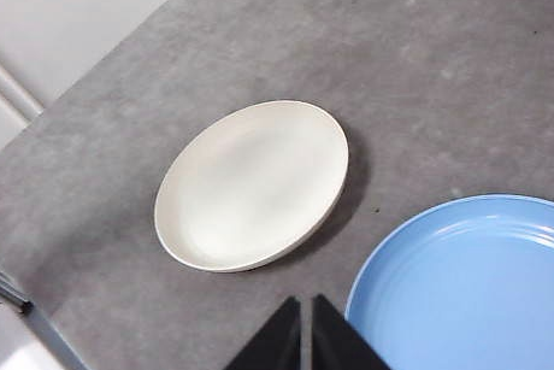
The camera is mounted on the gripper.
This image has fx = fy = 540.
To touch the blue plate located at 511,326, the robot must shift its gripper 0.138 m right, 0.148 m down and 0.201 m forward.
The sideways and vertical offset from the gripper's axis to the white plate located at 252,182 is 0.051 m left and 0.121 m down.
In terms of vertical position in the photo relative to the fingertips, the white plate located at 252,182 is further up.
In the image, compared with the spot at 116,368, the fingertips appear higher.
